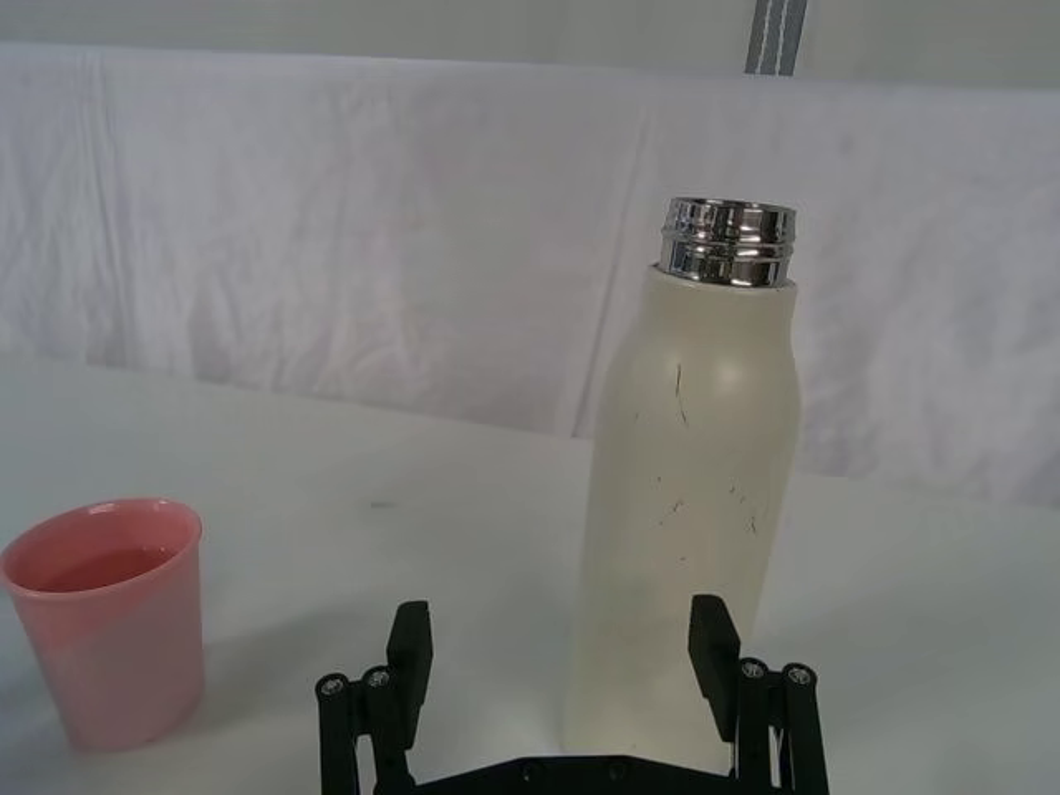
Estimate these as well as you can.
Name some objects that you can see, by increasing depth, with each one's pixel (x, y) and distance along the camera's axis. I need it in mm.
cream water bottle: [699, 414]; 200 mm
pink cup: [106, 597]; 231 mm
white cloth: [474, 242]; 610 mm

